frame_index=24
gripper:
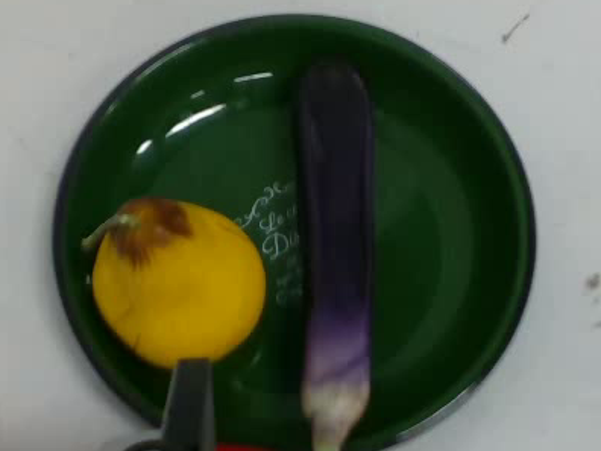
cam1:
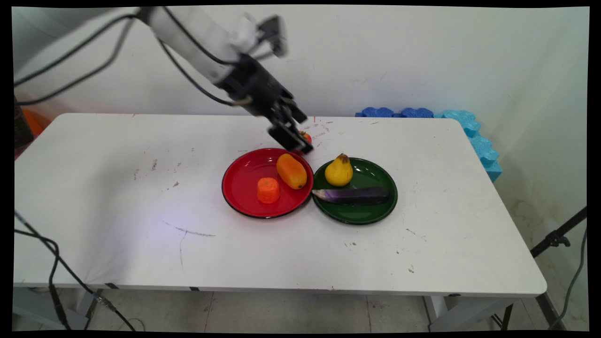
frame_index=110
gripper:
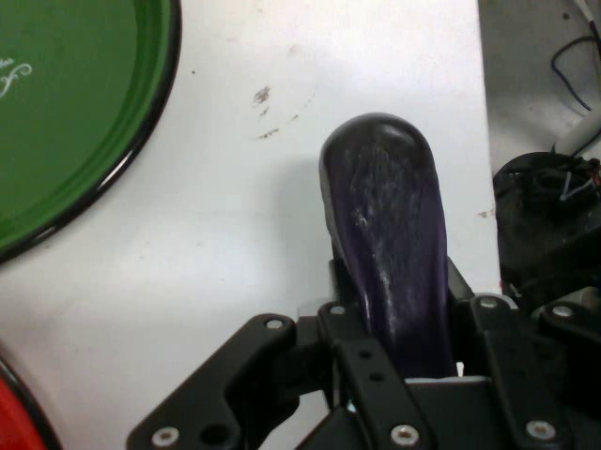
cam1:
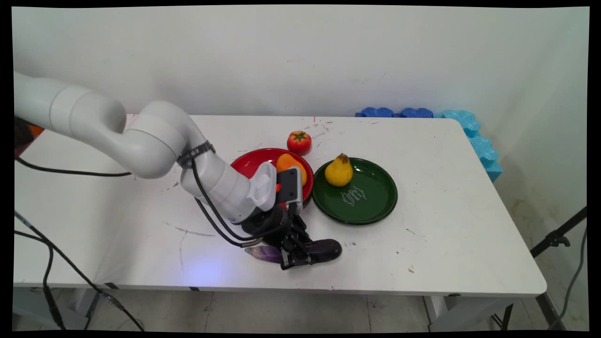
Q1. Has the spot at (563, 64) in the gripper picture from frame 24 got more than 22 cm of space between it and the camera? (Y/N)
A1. Y

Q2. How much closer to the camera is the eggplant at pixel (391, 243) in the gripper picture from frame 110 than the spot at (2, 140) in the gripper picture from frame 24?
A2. 30.3 cm

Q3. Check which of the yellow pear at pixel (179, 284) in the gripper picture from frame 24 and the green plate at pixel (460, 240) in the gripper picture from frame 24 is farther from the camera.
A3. The green plate

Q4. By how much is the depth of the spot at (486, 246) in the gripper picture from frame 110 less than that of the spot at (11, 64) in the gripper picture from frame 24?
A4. 24.3 cm

